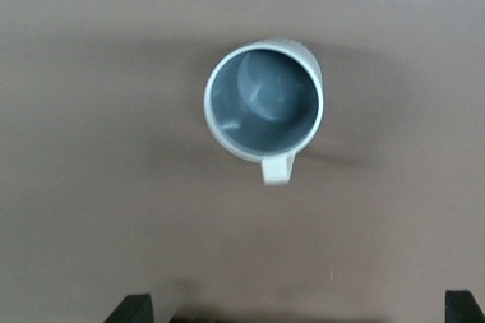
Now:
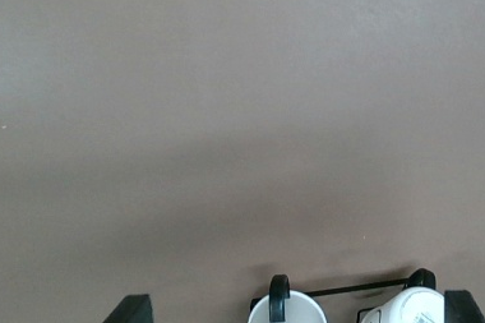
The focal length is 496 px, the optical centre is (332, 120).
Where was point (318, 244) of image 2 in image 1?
[269, 270]
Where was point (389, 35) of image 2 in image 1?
[430, 14]
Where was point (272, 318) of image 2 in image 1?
out of view
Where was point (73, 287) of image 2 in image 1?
out of view
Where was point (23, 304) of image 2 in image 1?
out of view
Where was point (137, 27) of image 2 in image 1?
out of view
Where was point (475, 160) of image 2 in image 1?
out of view
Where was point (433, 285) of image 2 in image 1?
out of view
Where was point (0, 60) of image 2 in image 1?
out of view
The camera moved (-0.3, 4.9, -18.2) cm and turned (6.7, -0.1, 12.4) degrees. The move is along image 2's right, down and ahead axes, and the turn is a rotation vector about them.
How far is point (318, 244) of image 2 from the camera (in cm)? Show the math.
Same point in image 1: (269, 270)
Lens distortion: small
With the camera's turn undone = (269, 270) rotated by (-6.7, 0.1, -12.4) degrees = (309, 346)
Disparity in y = 346 - 244 = 102 px
Pixels from centre = 346 - 120 = 226 px
Depth = (focal length × move down - pixels from centre × move ahead) / disparity = (496 × 4.9 - 226 × (-18.2)) / 102 = (2430.4 - (-4113.2)) / 102 = 6543.6 / 102 = 64.2 cm
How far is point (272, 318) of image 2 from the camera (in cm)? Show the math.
Same point in image 1: out of view, so can't triangulate
Depth by eye ≈ 51.6 cm
